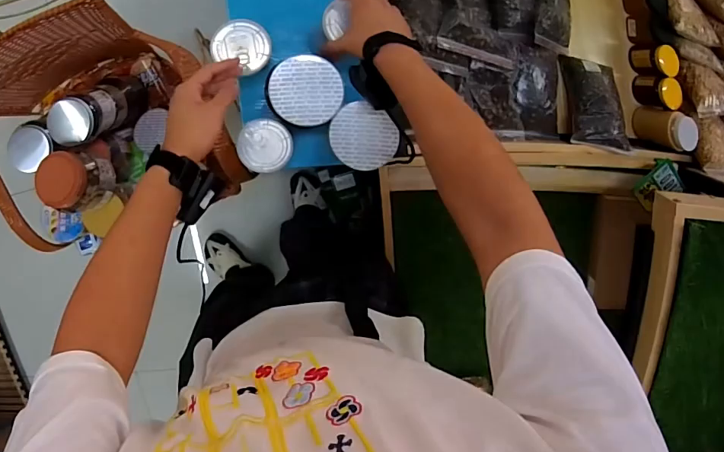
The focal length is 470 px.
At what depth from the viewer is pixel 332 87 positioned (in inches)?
23.53

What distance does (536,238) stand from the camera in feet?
1.24

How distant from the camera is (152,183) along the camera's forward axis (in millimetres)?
456

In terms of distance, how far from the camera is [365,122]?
0.64 m

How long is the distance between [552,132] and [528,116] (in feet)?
0.27

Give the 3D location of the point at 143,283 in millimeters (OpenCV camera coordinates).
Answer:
(-214, 53, 423)

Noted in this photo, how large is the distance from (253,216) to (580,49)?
1117 mm

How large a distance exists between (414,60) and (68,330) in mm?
462

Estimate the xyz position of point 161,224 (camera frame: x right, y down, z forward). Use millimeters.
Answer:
(-205, -5, 454)

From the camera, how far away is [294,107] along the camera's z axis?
59.8 centimetres

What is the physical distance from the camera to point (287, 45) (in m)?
0.78

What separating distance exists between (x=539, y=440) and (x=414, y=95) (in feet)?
1.20

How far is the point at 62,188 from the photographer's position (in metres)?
0.65

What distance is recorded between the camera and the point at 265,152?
0.72 metres

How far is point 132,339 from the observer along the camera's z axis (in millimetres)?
397

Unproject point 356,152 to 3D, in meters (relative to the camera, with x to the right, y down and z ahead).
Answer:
(-0.005, -0.101, 0.648)
